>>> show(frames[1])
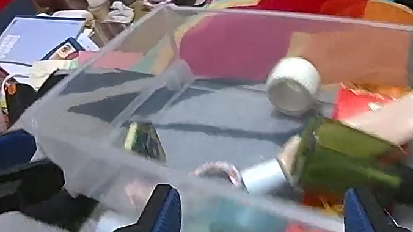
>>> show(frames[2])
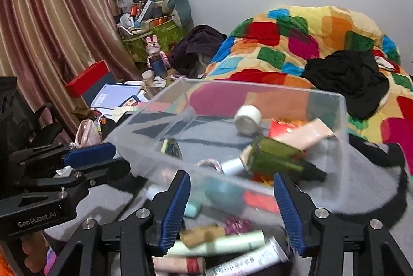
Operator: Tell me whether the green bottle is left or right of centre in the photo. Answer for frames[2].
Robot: right
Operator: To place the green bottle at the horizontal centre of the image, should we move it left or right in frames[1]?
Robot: left
